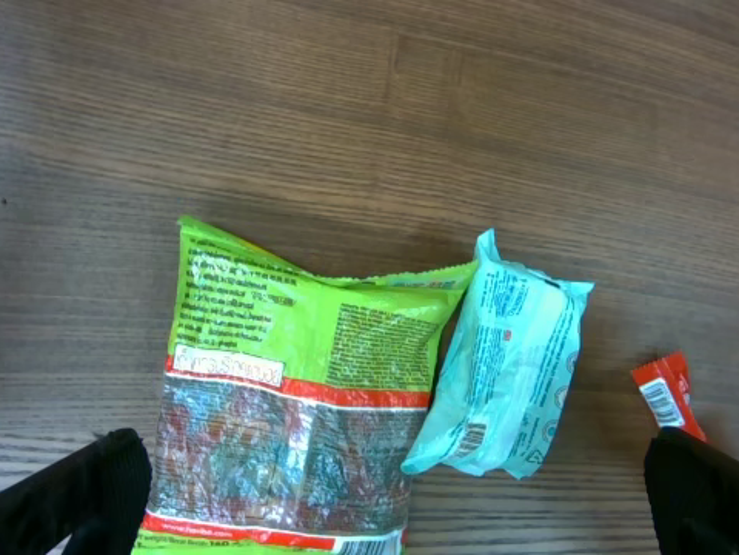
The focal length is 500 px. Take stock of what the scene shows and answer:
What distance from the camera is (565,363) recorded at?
25.1cm

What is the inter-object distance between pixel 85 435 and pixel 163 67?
178 mm

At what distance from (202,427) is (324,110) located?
6.51 inches

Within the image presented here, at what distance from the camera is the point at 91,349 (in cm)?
24.1

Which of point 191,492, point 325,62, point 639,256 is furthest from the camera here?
point 639,256

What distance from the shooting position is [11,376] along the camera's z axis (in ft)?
0.770

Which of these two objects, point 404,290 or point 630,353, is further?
point 630,353

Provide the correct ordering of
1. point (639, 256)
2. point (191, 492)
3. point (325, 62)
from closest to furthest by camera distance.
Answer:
1. point (191, 492)
2. point (325, 62)
3. point (639, 256)

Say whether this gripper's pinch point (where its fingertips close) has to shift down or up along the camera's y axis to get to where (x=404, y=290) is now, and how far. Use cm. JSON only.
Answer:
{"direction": "up", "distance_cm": 2.8}

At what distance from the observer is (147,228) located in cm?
24.3

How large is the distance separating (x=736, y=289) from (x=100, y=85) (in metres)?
0.391

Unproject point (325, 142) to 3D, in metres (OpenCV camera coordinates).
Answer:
(-0.022, -0.069, 0.259)

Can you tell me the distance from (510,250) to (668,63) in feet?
0.526

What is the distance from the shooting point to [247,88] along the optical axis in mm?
250

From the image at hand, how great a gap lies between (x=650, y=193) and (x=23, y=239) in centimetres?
33.9

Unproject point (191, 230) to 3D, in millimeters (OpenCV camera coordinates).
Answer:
(-78, -21, 226)

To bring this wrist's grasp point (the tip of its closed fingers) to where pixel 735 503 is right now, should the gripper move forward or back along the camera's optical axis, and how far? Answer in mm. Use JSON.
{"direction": "back", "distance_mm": 27}

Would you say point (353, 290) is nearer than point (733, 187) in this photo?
Yes

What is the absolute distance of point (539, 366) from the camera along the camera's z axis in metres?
0.250

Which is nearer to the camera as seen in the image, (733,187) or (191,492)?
(191,492)

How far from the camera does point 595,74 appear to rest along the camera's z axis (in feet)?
0.949

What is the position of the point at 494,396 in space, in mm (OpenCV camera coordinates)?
(62, 59, 243)

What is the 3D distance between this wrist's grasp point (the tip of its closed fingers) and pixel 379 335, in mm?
144

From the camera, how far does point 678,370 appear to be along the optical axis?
30.3 centimetres

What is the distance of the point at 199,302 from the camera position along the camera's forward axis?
8.99 inches

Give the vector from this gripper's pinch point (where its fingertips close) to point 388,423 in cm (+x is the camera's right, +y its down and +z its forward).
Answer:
(0.4, 3.7, 14.7)
